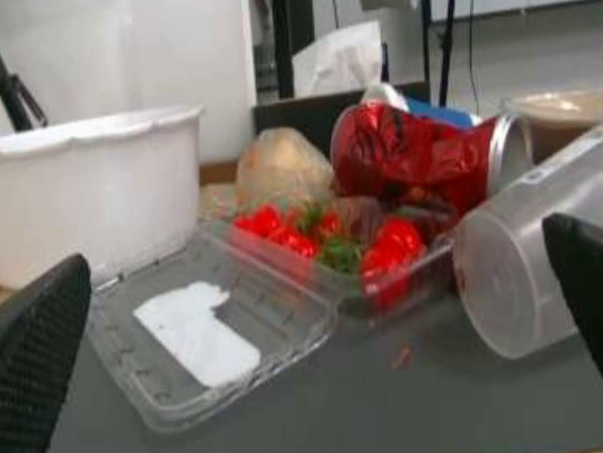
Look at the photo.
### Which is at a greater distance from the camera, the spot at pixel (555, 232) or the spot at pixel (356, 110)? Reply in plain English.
The spot at pixel (356, 110), by depth.

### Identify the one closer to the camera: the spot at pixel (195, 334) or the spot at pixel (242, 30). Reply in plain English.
Going with the spot at pixel (195, 334).

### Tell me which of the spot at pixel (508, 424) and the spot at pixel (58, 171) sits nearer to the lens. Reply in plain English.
Pretty sure it's the spot at pixel (508, 424).

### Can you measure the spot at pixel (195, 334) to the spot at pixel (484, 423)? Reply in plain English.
That's roughly 16.8 centimeters.

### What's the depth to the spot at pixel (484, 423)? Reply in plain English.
23.6 centimeters, roughly.

